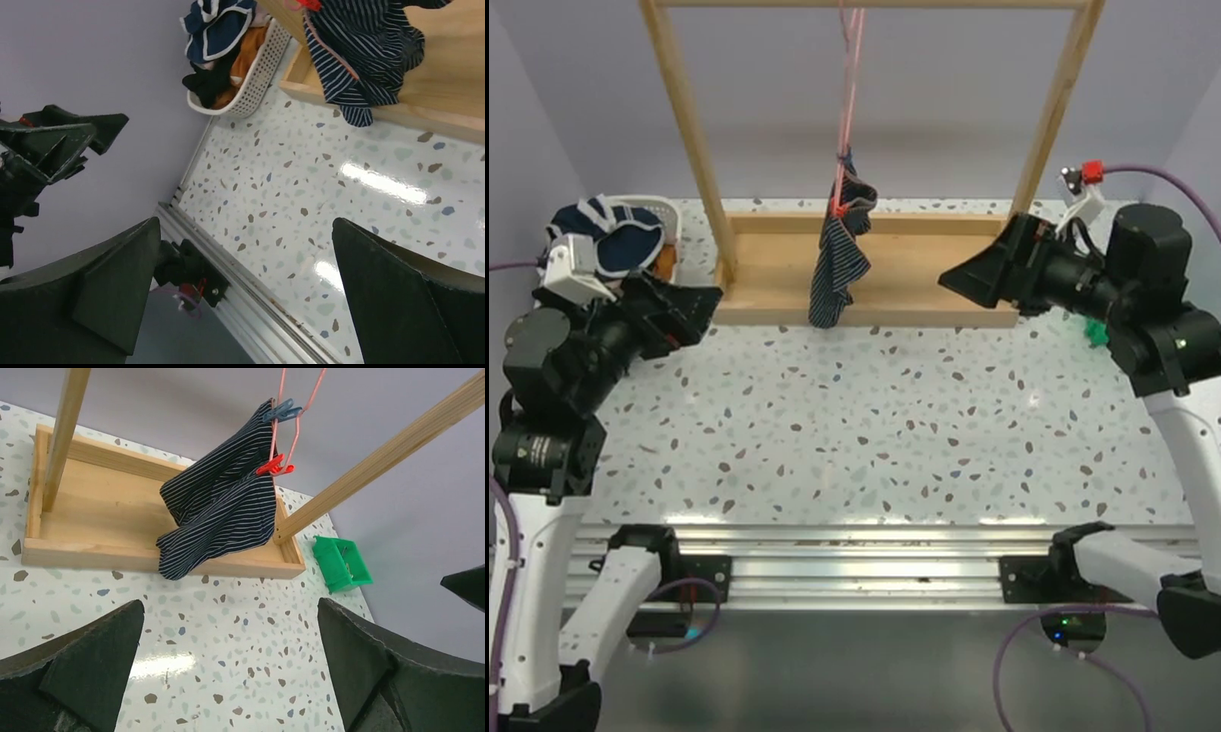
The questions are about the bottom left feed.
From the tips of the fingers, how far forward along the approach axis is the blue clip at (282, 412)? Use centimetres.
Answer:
Approximately 31.2 centimetres
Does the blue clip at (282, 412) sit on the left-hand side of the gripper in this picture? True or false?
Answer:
False
